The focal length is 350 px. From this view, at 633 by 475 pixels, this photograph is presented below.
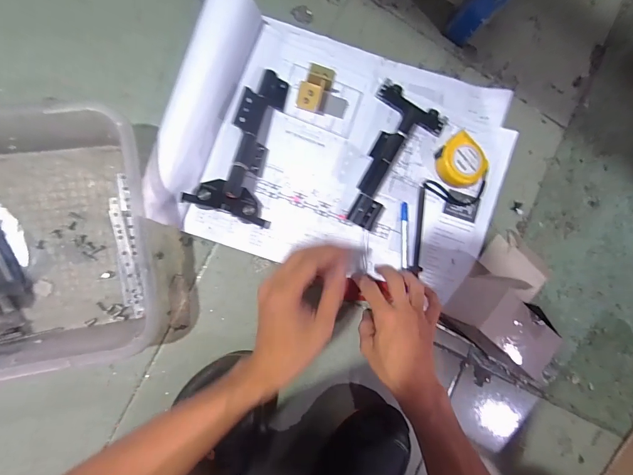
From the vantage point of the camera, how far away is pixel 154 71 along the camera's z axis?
1.453 feet

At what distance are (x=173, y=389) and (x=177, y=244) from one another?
187 millimetres

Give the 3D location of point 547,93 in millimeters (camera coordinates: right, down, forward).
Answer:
(350, -218, 530)

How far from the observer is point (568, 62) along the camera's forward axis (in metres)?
0.53

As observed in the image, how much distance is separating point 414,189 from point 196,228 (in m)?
0.30

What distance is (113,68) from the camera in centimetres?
43.3

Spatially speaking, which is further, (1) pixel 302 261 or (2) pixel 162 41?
(2) pixel 162 41

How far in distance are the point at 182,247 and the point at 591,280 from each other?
2.038ft

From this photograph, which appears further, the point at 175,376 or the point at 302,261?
the point at 175,376

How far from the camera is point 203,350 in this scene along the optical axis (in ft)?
1.51

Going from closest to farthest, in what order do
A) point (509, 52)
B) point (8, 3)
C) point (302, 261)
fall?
point (302, 261)
point (8, 3)
point (509, 52)

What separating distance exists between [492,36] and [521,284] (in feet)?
1.15

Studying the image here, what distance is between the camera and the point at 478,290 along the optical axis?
495 millimetres

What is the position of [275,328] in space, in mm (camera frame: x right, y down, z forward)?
(-37, 81, 315)

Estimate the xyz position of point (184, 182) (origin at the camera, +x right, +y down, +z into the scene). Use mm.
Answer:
(-162, -68, 431)

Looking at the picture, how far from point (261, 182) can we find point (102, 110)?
7.47 inches

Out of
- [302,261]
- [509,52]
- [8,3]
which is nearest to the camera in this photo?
[302,261]

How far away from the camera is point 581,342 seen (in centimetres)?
56.2

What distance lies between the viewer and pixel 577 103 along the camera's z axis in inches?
21.25

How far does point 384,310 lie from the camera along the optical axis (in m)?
0.41

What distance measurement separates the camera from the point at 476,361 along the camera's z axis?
0.53 metres

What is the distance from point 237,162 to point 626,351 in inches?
26.57

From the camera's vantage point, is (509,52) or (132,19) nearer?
(132,19)
